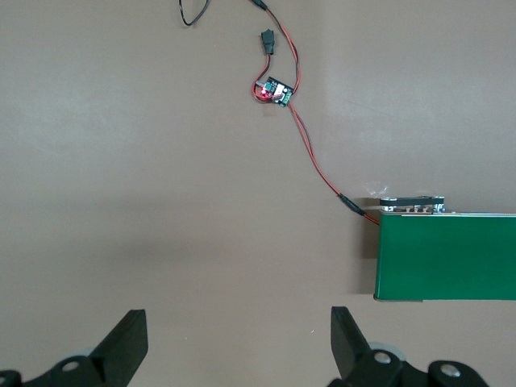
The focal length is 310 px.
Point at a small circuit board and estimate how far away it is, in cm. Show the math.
Pixel: (275, 90)
Endpoints: (263, 84), (289, 98)
Apparent size = √((289 - 263)² + (98 - 84)²) = 30 px
Real size ≈ 5.1 cm
Depth = focal length × real size / apparent size = 310 × 5.1 / 30 = 52.7 cm
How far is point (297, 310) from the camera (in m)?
0.61
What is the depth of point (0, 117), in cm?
54.9
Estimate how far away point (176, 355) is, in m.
0.62
